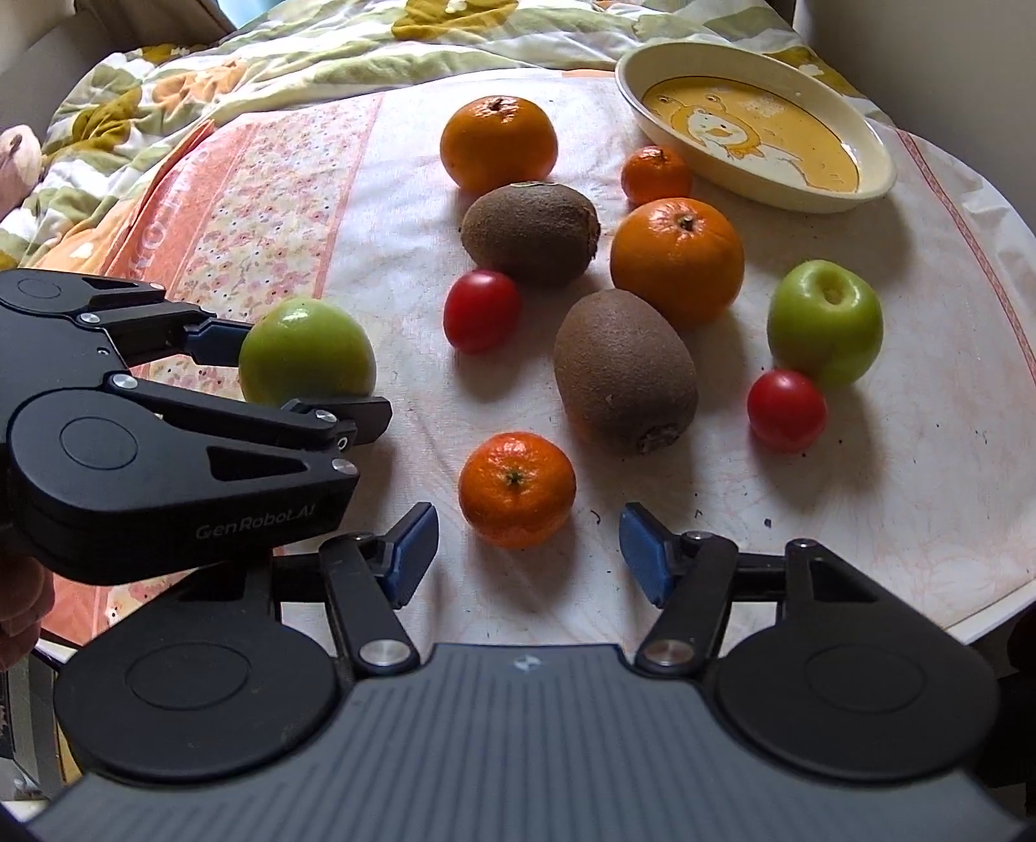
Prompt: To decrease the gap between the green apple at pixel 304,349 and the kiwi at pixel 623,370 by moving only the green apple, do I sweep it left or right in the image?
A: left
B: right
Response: B

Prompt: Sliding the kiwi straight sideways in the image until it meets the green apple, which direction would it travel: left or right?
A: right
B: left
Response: B

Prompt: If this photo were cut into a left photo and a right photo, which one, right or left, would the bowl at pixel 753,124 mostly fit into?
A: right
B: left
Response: A

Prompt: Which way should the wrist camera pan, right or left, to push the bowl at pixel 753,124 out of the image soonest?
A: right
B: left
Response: B

